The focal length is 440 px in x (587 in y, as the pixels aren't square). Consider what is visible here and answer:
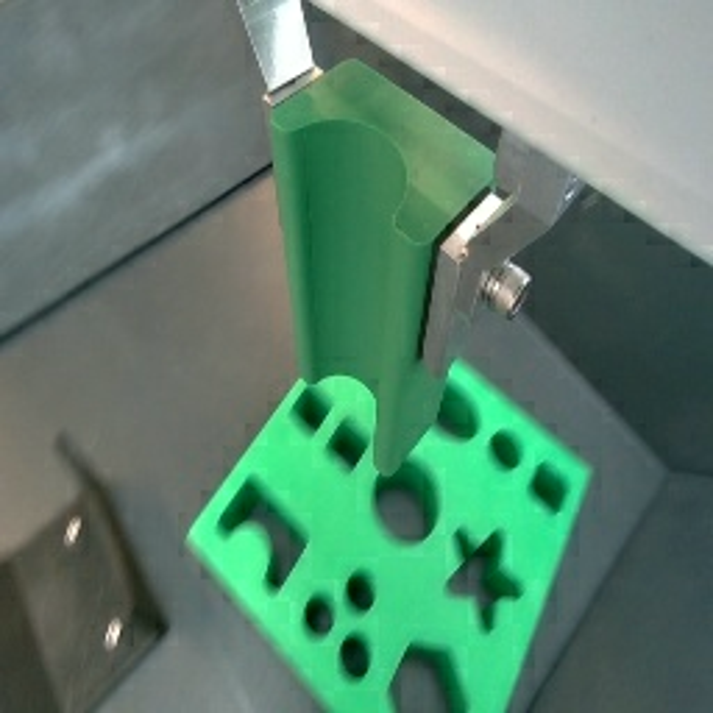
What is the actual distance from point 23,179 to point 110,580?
1.033ft

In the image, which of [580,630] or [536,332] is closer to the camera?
[580,630]

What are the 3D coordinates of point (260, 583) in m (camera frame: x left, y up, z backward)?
(0.063, -0.123, -0.312)

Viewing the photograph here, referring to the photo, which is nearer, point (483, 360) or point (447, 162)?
point (447, 162)

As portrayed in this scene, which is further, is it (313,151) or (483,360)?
(483,360)

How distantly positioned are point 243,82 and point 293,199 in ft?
1.51

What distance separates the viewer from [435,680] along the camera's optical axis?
1.092ft

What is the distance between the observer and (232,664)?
334 millimetres

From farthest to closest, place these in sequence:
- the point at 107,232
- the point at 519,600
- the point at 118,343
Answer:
1. the point at 107,232
2. the point at 118,343
3. the point at 519,600

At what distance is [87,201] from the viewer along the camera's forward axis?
46.2 centimetres

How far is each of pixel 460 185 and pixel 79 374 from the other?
17.08 inches

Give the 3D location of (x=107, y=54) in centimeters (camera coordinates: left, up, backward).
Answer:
(25.7, 24.2, -45.9)

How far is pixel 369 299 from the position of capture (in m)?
0.16

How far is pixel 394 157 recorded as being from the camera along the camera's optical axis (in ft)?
0.41

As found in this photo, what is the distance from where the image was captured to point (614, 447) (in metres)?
0.42

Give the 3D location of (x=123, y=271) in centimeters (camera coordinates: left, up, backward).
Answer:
(25.0, 7.1, -48.1)

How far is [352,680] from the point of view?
11.44 inches

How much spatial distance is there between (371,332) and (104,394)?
1.168 ft

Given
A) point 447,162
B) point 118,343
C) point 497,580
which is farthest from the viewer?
point 118,343

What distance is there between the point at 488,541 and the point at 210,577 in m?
0.23

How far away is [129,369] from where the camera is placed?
1.419ft

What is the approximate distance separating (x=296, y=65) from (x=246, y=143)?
1.441 ft

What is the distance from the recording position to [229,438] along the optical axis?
40.8 cm
